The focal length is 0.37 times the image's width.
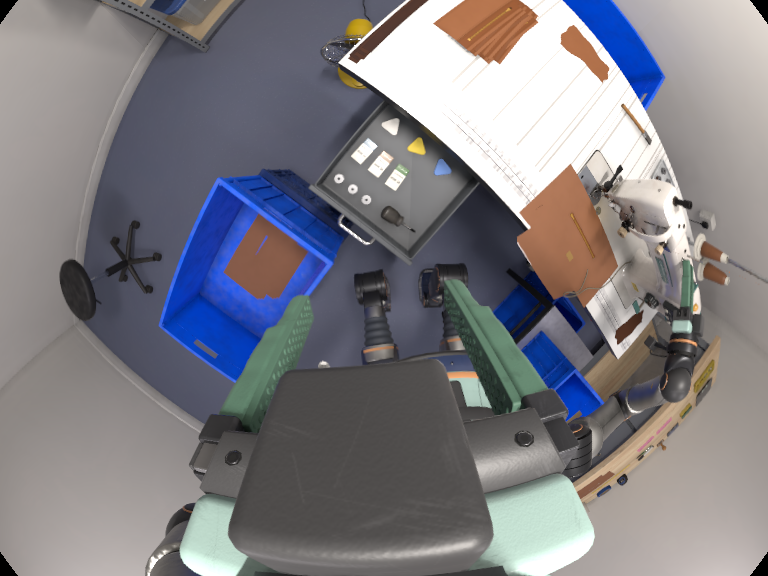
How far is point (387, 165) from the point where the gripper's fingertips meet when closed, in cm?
50.7

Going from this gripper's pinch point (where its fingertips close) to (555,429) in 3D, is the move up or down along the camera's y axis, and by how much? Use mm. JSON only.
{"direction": "down", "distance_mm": 32}

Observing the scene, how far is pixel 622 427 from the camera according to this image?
1.018 metres

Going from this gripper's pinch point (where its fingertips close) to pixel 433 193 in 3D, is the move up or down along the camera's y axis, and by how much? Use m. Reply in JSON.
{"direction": "up", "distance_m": 0.228}

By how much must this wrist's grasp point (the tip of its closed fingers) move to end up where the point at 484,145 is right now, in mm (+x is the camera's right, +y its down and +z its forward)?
(204, -291, 317)

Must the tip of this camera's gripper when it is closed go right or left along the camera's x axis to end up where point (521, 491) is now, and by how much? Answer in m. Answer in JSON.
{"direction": "right", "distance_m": 0.030}

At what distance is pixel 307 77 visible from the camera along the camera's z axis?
99.5 cm

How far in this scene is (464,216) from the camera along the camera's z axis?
128.3 cm

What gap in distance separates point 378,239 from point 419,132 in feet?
0.873

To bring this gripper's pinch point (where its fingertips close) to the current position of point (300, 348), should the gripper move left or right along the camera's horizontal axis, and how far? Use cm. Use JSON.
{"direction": "left", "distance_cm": 3.9}

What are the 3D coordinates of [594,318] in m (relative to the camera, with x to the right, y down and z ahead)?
(0.618, 0.090, 0.660)

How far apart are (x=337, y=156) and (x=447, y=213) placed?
10.67 inches

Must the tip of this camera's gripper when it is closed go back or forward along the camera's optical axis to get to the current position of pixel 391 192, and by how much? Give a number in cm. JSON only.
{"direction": "forward", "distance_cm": 45.2}

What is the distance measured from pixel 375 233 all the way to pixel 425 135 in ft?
0.841

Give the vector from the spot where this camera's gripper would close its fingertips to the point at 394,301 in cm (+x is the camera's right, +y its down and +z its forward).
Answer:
(5.8, 6.2, 128.1)

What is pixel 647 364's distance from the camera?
4.769ft

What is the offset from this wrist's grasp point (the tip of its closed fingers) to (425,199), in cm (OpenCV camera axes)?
(10.1, -21.4, 46.0)

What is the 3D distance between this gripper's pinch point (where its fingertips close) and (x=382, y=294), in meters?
0.771

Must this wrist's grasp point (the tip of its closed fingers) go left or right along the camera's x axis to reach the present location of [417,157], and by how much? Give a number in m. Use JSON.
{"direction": "right", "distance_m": 0.080}

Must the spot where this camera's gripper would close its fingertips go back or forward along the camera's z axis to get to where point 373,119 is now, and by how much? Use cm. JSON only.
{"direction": "forward", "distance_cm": 38.1}
